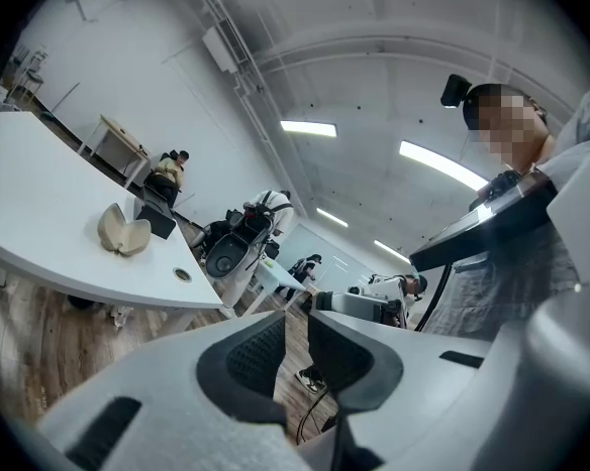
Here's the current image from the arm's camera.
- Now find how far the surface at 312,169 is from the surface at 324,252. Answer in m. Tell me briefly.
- Close to 2.75 meters.
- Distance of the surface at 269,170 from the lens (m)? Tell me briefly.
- Depth: 4.21 meters.
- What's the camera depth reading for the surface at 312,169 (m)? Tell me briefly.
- It's about 4.56 meters away.
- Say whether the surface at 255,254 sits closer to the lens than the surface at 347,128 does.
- Yes.
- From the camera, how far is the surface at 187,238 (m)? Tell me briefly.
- It's 2.57 meters away.
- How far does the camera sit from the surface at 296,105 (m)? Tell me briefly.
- Around 2.76 meters.
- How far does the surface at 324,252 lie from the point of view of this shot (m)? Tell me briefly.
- Roughly 5.10 meters from the viewpoint.
